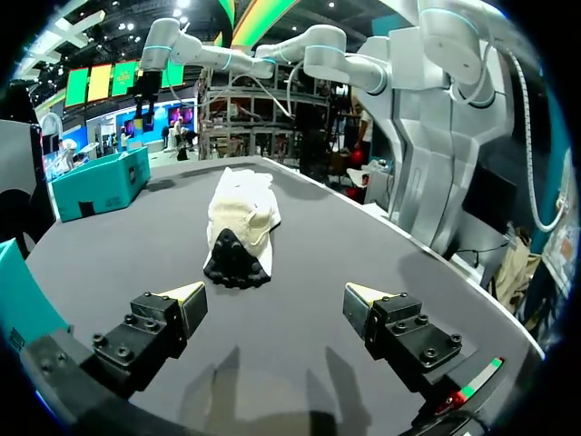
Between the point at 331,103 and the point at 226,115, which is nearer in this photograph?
the point at 226,115

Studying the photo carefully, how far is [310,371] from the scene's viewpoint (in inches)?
5.35

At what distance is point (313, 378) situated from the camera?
128 millimetres

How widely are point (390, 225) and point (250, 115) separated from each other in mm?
2389

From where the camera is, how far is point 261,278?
0.766ft

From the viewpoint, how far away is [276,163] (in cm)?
98.3

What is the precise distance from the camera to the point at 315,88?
234.1cm

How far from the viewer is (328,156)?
2.82 m

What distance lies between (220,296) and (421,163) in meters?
0.68

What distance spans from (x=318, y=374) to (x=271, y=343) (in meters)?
0.06

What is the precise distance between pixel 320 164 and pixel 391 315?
9.184 feet

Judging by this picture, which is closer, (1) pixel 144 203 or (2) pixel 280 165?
(1) pixel 144 203

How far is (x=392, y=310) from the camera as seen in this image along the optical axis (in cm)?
6.2

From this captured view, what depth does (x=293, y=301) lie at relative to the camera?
21.7cm

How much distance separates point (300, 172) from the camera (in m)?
2.79

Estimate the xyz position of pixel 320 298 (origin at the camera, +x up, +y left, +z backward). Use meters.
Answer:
(-0.100, -0.045, -0.222)

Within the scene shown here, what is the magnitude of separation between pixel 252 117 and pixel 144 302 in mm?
2619

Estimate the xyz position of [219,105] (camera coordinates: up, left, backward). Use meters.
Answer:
(1.424, 0.835, -2.054)

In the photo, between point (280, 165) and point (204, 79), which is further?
point (204, 79)

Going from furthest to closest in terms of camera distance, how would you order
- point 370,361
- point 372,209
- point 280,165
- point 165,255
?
point 372,209, point 280,165, point 165,255, point 370,361

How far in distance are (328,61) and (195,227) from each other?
546mm

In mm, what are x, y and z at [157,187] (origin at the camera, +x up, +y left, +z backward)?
(105, 446, -563)

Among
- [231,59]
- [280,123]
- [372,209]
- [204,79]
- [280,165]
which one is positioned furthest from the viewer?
[280,123]
